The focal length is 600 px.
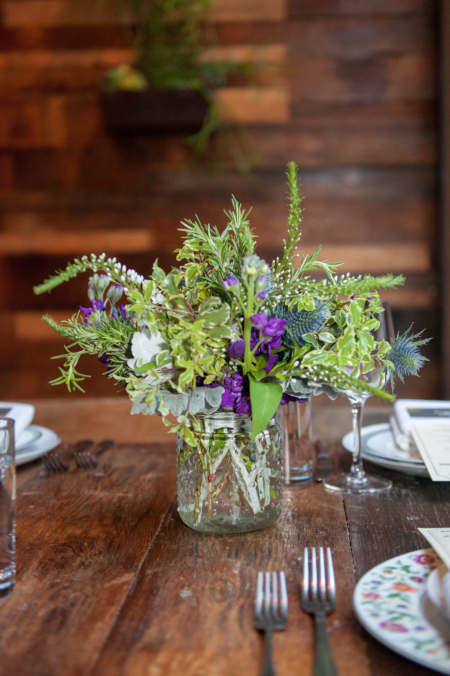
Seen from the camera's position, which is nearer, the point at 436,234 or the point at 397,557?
the point at 397,557

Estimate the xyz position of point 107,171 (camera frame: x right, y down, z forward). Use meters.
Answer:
(-0.46, -0.65, 2.33)

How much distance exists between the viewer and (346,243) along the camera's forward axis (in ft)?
7.63

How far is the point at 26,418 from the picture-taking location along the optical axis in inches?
41.6

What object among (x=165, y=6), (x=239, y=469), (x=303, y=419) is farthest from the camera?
(x=165, y=6)

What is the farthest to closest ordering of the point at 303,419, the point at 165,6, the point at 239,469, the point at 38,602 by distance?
the point at 165,6 → the point at 303,419 → the point at 239,469 → the point at 38,602

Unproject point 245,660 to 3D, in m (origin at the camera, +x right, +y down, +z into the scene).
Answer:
(0.02, 0.25, 0.46)

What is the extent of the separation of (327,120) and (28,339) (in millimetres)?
1464

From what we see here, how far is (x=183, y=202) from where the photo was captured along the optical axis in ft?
7.66

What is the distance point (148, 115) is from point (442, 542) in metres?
1.89

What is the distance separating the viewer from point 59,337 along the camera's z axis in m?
2.42

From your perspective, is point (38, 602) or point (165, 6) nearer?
point (38, 602)

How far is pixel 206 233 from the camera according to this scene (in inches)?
30.7

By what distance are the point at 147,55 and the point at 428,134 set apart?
3.56ft

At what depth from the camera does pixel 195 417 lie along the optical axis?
0.67 m

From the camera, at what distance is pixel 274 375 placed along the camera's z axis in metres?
0.67

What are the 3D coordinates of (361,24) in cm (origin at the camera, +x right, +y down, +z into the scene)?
(51, -117, 222)

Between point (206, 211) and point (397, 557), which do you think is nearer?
point (397, 557)

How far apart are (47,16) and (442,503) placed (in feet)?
7.57

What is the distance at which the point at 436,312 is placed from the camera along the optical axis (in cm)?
232

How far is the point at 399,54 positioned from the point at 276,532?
2.07 meters

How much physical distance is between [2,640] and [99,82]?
2172mm

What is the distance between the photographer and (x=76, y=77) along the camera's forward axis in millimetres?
2309
